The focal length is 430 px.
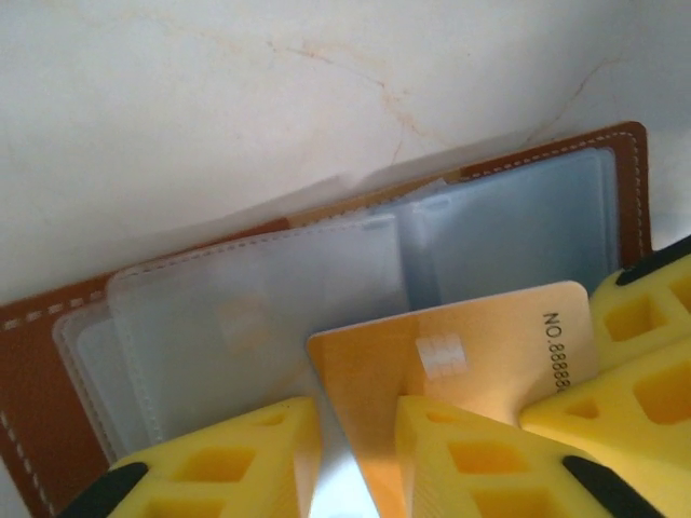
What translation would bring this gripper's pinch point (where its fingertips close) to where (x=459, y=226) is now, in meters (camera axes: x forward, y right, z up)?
(0.002, 0.024, 0.042)

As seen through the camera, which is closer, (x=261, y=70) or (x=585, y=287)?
(x=261, y=70)

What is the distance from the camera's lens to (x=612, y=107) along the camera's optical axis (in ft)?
0.403

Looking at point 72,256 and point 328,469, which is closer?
point 72,256

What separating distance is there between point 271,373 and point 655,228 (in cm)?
13.4

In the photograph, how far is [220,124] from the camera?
3.20 inches

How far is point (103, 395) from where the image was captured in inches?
3.01

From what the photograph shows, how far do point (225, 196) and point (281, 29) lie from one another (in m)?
0.035

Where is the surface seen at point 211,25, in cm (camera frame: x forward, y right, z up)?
(7.8, -2.5, 4.3)

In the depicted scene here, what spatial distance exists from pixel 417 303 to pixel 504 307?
2.2 centimetres

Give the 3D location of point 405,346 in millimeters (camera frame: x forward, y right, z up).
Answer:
(84, 12, -18)

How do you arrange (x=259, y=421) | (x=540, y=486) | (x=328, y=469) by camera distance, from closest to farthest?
(x=540, y=486) → (x=259, y=421) → (x=328, y=469)

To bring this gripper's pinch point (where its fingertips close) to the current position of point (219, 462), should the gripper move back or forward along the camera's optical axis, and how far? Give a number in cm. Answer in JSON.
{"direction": "back", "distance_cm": 2.2}

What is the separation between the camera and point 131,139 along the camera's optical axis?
7.6 cm

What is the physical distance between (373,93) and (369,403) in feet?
0.219

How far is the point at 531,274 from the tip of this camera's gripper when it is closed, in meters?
0.057

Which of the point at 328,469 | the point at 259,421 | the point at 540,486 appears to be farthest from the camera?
the point at 328,469

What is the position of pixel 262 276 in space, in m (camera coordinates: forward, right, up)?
(0.083, -0.016, -0.004)

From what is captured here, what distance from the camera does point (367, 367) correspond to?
0.087 m

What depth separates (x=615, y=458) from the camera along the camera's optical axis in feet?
0.231

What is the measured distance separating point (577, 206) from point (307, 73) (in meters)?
0.077

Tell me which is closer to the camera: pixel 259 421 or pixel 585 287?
pixel 259 421

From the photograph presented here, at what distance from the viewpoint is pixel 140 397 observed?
7.9 cm

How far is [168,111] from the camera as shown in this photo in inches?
3.05

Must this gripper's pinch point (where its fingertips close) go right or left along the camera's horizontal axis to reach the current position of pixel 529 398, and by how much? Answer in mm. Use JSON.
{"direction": "right", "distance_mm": 36}

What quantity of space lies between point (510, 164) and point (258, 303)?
0.232 feet

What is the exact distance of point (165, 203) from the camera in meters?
0.080
